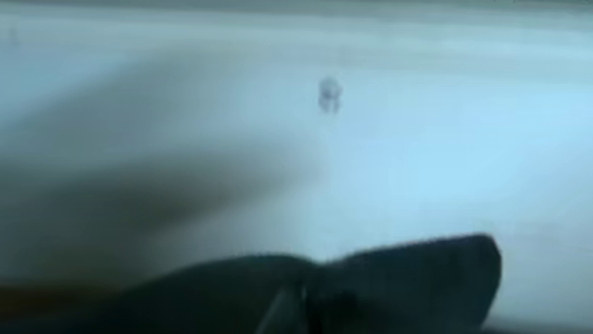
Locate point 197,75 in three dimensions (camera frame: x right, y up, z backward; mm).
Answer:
(-73, 69, -375)

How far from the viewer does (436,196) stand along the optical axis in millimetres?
436

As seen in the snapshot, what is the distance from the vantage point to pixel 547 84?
1.115ft

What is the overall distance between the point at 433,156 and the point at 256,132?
144 mm

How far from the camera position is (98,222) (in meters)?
0.531

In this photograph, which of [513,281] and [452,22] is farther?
[513,281]

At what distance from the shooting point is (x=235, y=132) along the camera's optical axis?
0.413 meters

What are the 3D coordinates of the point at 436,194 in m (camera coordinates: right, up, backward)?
(0.122, -0.024, -0.436)

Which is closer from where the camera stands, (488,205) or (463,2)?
(463,2)

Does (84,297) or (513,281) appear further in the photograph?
(84,297)

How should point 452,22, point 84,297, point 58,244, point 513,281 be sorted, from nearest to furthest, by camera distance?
point 452,22
point 513,281
point 58,244
point 84,297

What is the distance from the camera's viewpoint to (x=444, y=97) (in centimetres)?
35.9

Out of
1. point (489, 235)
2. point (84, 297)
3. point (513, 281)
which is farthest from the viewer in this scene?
point (84, 297)

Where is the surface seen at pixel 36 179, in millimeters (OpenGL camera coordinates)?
(-249, -11, -492)

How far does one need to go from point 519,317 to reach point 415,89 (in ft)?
1.121

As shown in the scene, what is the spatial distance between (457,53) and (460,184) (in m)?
0.130

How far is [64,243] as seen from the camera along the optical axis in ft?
1.869

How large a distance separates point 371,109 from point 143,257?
327 mm

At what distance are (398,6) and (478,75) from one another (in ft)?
0.242

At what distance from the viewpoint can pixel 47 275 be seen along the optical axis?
627 millimetres

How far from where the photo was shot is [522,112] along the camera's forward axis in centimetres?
36.0

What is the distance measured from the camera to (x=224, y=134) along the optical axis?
41.6cm

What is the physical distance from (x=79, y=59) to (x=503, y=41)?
1.003ft
